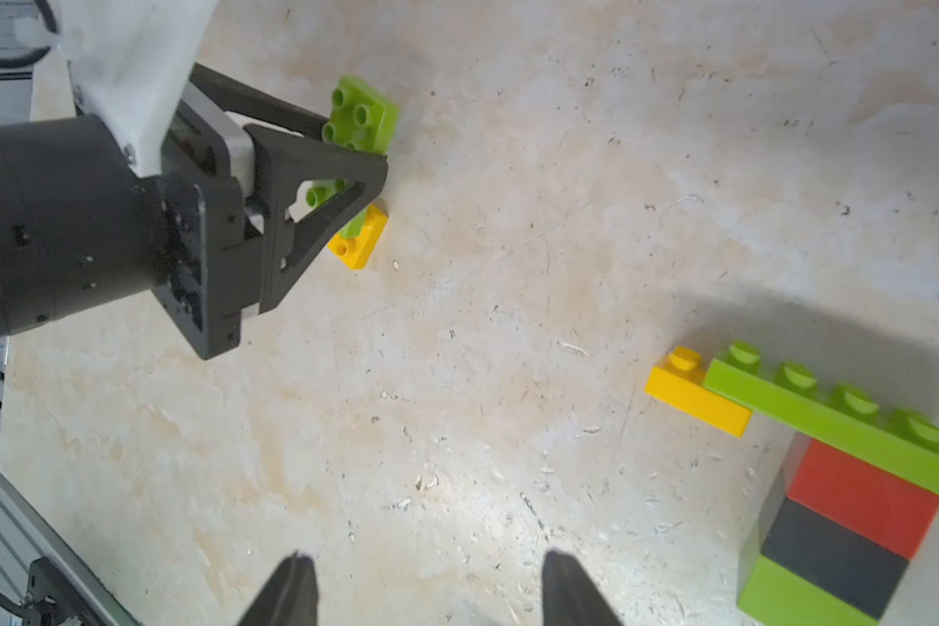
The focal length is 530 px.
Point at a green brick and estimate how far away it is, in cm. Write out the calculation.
Location: (897, 441)
Opposite edges: (823, 442), (848, 386)
Size in pixels = √((848 − 823)² + (442 − 386)²) = 61 px
True size ≈ 1.8 cm
Depth = focal length × true size ÷ size in pixels = 530 × 1.8 ÷ 61 = 15.6 cm
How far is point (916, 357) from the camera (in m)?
0.171
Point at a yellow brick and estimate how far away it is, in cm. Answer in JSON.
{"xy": [676, 378], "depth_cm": 18.2}
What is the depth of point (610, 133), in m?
0.221
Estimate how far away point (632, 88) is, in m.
0.216
